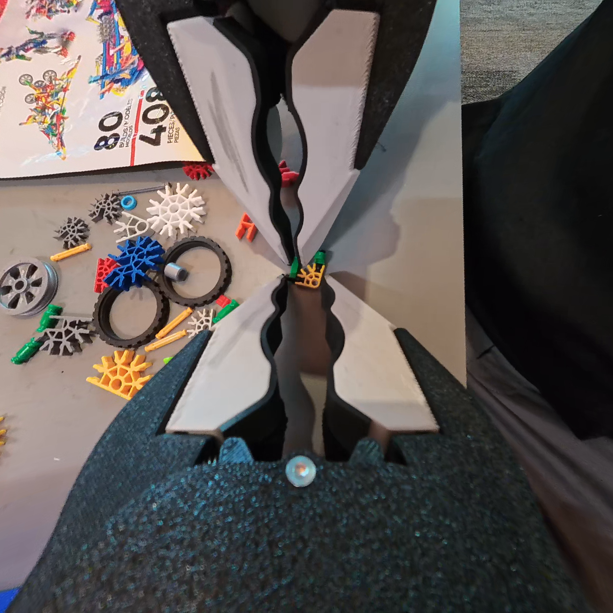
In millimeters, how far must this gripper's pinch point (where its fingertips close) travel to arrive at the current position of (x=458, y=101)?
159

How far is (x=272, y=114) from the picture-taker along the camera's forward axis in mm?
126

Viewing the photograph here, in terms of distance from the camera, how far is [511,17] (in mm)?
1073

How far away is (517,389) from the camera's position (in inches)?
8.83

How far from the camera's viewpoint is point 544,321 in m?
0.15

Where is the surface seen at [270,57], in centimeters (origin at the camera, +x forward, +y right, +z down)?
(9.6, -1.3, -9.3)

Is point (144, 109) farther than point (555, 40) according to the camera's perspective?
No

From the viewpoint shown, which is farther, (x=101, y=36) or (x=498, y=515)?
(x=101, y=36)

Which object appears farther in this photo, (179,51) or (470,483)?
(179,51)

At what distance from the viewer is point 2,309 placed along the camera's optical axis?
15.9 centimetres

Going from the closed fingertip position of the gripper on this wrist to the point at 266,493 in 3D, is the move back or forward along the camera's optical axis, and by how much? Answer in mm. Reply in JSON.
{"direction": "back", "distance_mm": 104}

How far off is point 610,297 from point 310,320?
150 mm

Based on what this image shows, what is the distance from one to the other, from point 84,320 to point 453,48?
304 mm

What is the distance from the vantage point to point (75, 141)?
0.594ft

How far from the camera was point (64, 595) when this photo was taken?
0.04 meters

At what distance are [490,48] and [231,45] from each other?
1580 mm

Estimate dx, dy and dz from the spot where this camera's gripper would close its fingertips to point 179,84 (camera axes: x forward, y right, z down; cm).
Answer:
(-6.3, -4.4, -6.1)

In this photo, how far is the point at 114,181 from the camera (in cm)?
18.2

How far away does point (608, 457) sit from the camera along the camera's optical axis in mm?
193

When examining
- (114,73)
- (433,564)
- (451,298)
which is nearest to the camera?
(433,564)

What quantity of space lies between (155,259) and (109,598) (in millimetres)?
149

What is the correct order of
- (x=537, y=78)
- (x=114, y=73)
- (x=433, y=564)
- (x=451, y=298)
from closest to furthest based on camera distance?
(x=433, y=564) → (x=451, y=298) → (x=537, y=78) → (x=114, y=73)

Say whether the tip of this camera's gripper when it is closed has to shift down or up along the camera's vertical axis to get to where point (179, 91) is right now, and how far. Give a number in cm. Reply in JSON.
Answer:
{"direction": "up", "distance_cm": 6.0}

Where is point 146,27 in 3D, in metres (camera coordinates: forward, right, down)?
(0.079, -0.049, -0.086)

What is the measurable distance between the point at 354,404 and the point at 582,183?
0.17 metres

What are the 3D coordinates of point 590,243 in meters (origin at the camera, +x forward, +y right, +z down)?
(0.130, 0.143, -0.032)

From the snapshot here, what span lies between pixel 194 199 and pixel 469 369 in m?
0.26
